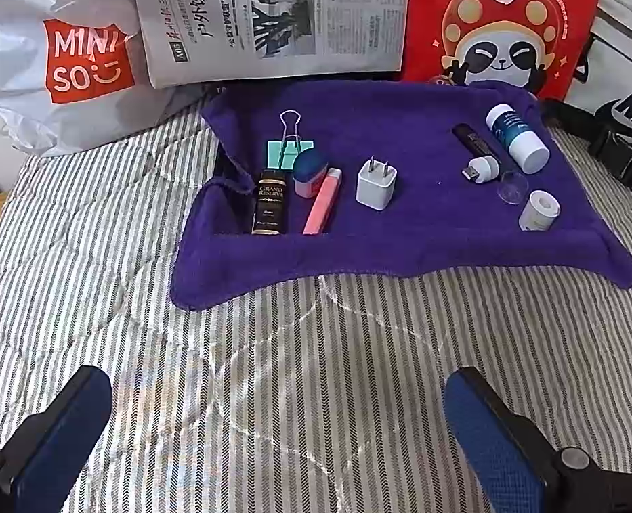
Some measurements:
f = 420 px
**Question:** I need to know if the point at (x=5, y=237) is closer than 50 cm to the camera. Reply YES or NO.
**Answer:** YES

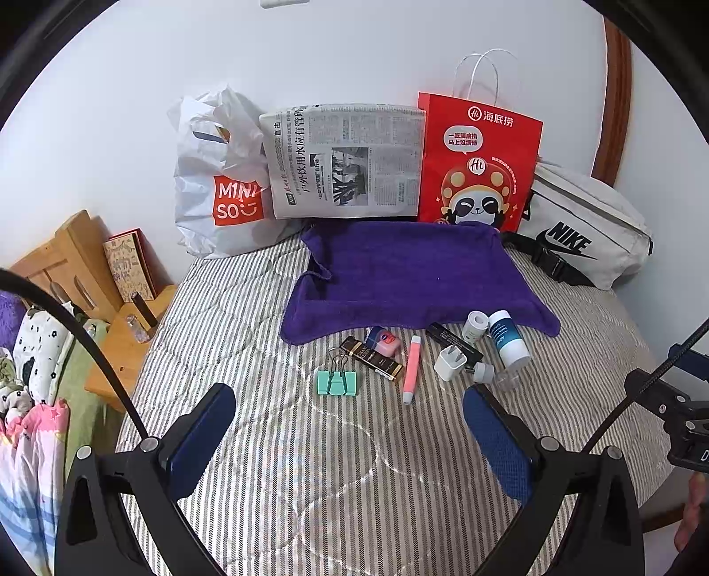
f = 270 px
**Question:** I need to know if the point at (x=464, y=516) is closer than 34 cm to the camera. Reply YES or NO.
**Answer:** YES

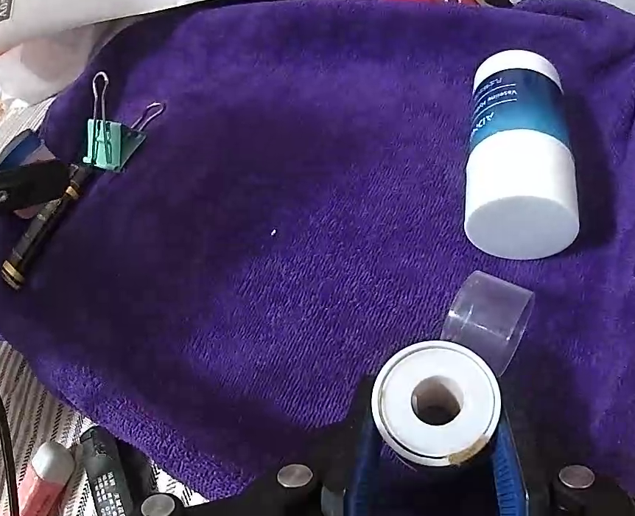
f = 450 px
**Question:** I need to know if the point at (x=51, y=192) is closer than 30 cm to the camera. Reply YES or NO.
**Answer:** YES

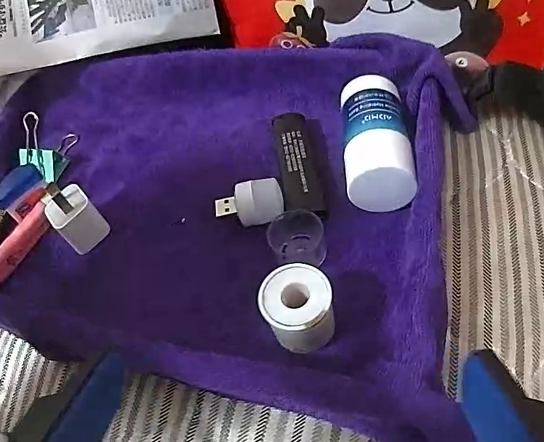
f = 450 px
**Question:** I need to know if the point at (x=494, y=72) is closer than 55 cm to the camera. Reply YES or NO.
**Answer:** YES

